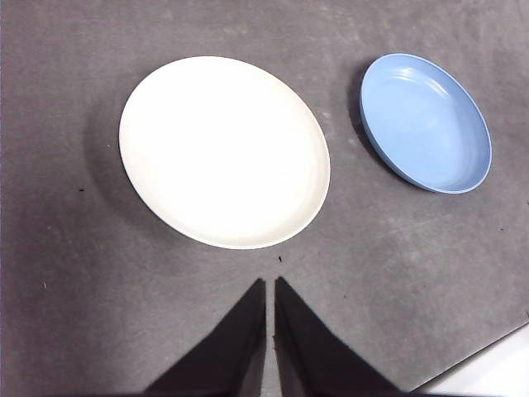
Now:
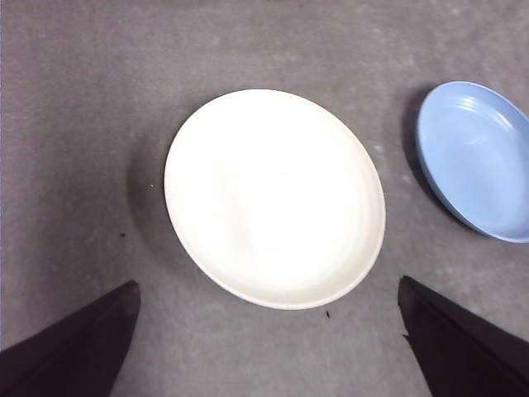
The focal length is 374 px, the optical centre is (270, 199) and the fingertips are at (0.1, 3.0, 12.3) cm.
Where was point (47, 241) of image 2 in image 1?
[8, 195]
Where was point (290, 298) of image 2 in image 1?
[242, 242]
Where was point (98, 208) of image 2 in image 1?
[57, 166]
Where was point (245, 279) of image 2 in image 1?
[202, 229]
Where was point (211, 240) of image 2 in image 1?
[167, 193]
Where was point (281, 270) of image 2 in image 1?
[235, 220]
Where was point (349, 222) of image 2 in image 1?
[298, 178]
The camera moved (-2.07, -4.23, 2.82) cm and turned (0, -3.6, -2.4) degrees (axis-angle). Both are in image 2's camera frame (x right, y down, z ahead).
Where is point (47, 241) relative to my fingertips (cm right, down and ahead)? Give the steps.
In image 1: (8, 195)
Lens distortion: small
Corrected for the turn = (8, 195) rotated by (0, 3.6, 2.4) degrees = (42, 185)
Disparity in y = 185 - 241 = -56 px
Pixels from centre = 185 - 199 = -14 px
Depth = (focal length · move down - pixels from centre · move ahead) / disparity = (374 · (-4.23) - (-14) · 2.82) / (-56) = (-1582.02 - (-39.48)) / (-56) = -1542.54 / (-56) = 27.5 cm
Right of the camera = (x - centre x) · depth / focal length = (47 - 270) · 27.5 / 374 = -16.4 cm
Down from the camera = (y - centre y) · depth / focal length = (241 - 199) · 27.5 / 374 = 3.1 cm
Offset = (right, down, depth) - fingertips = (-16.4, 3.1, 27.5) - (0.1, 3.0, 12.3) = (-16.5, 0.1, 15.2) cm
Would the fingertips close on that exact spot? no
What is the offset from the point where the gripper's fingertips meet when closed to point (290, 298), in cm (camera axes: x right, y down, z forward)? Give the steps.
In image 1: (242, 242)
Lens distortion: small
Corrected for the turn = (242, 242) rotated by (0, 3.6, 2.4) degrees = (264, 241)
Disparity in y = 241 - 298 = -57 px
Pixels from centre = 241 - 199 = 42 px
Depth = (focal length · move down - pixels from centre · move ahead) / disparity = (374 · (-4.23) - 42 · 2.82) / (-57) = (-1582.02 - 118.44) / (-57) = -1700.46 / (-57) = 29.8 cm
Right of the camera = (x - centre x) · depth / focal length = (290 - 270) · 29.8 / 374 = 1.6 cm
Down from the camera = (y - centre y) · depth / focal length = (298 - 199) · 29.8 / 374 = 7.9 cm
Offset = (right, down, depth) - fingertips = (1.6, 7.9, 29.8) - (0.1, 3.0, 12.3) = (1.5, 4.9, 17.5) cm
Would the fingertips close on that exact spot? no
